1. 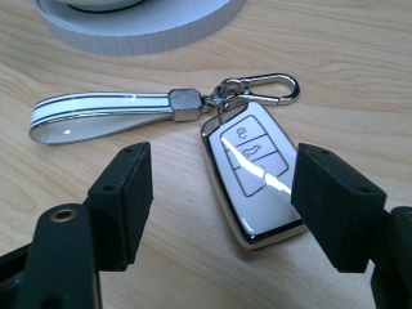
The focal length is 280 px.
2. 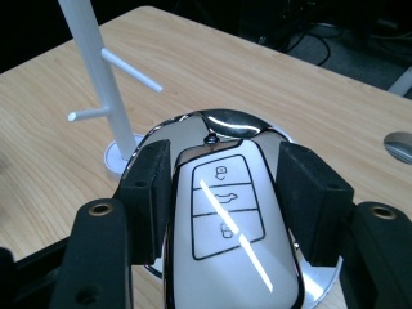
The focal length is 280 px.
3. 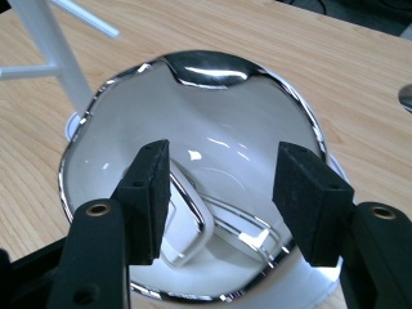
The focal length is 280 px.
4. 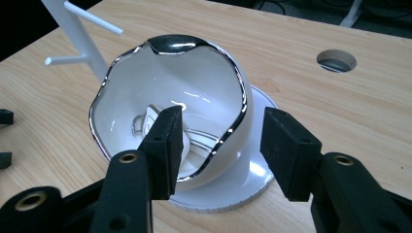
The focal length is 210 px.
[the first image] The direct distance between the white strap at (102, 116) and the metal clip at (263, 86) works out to 9.3 cm.
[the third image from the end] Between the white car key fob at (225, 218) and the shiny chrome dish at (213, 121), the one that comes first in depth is the white car key fob.
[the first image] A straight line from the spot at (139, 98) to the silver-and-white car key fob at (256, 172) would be 7.3 cm long.
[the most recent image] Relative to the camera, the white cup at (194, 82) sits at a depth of 21.8 cm.
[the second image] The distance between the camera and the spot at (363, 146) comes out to 31.8 cm.
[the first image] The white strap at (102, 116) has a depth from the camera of 13.8 cm.
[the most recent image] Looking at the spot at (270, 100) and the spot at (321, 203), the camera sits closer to the spot at (321, 203).
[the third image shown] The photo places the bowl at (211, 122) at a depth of 18.8 cm.
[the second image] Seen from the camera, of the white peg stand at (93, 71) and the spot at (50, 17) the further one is the spot at (50, 17).
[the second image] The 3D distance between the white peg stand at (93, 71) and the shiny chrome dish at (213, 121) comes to 10.9 cm.
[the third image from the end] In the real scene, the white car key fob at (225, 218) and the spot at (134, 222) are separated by 3.2 cm, point to point.
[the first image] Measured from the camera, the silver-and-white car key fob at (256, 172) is 12.0 cm away.
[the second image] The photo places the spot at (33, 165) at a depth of 32.3 cm.
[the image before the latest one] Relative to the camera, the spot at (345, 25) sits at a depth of 33.8 cm.
